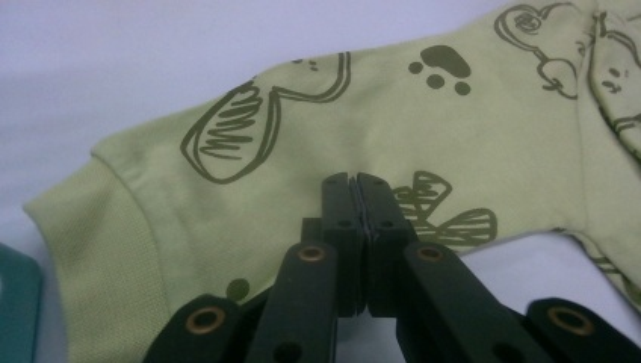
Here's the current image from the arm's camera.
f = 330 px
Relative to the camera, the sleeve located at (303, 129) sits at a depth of 5 inches.
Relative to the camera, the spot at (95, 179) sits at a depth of 4 inches.
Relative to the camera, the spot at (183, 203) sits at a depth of 4 inches.
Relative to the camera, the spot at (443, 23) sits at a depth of 7 inches.
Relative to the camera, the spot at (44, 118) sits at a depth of 5 inches.
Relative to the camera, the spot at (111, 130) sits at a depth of 5 inches.
